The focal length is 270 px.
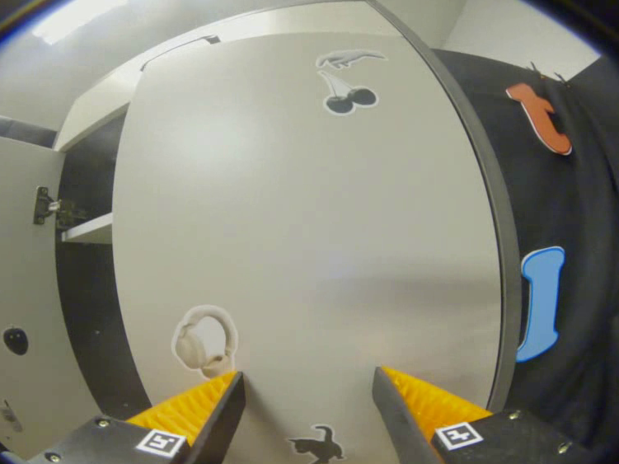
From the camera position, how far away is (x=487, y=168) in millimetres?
142

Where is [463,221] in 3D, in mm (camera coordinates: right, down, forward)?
(90, -10, 138)

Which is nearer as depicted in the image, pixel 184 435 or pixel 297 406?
pixel 184 435

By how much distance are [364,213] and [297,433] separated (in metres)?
0.162

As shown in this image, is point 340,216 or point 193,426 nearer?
point 193,426

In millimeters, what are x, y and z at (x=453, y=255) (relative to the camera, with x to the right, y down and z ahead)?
(82, 13, 135)

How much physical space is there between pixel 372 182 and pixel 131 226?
0.159 m

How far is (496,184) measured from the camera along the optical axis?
13.9 centimetres

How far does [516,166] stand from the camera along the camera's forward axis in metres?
0.453

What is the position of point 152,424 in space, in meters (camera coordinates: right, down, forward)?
(-0.062, 0.081, 0.063)

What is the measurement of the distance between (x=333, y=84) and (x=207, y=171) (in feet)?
0.356

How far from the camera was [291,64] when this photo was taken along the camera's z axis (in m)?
0.165

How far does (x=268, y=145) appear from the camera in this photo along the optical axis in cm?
15.4

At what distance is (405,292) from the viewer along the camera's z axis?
0.135 m

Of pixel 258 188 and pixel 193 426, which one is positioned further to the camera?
pixel 258 188

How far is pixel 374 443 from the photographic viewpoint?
0.119m

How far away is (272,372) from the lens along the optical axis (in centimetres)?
13.3

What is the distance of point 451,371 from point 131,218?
23.7 centimetres

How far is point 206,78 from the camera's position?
6.64 inches

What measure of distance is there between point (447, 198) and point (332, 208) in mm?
69

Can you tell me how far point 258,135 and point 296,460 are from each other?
0.828ft
